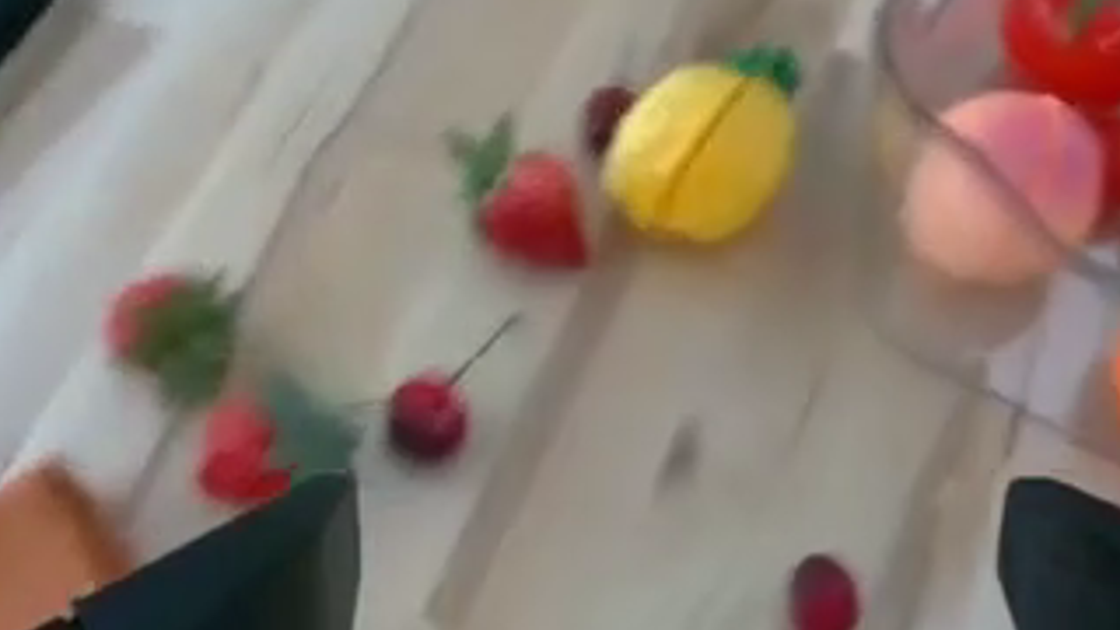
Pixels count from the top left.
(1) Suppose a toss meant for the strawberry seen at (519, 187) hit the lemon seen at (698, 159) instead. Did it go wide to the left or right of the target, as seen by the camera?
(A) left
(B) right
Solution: B
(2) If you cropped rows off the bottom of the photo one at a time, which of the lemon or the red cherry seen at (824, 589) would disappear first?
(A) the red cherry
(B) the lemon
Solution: A
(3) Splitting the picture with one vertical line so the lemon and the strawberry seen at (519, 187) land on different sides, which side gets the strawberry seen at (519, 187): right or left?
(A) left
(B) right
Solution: A
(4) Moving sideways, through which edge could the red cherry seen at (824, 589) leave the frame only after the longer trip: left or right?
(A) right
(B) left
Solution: B
